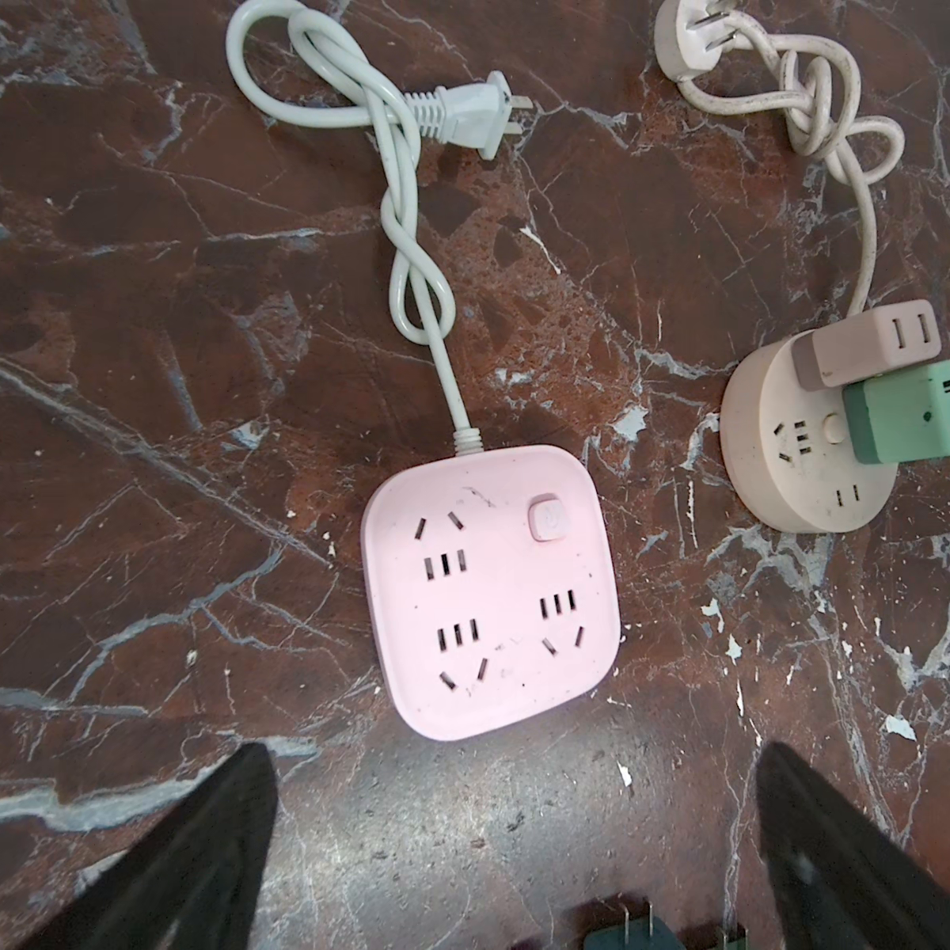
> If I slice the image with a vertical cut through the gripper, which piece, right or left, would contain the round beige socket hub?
right
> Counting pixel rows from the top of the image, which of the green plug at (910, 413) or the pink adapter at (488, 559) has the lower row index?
the green plug
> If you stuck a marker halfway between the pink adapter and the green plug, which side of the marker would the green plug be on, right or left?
right
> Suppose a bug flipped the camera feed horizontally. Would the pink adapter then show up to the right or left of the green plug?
right
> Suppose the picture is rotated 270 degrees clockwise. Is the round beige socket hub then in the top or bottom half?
top
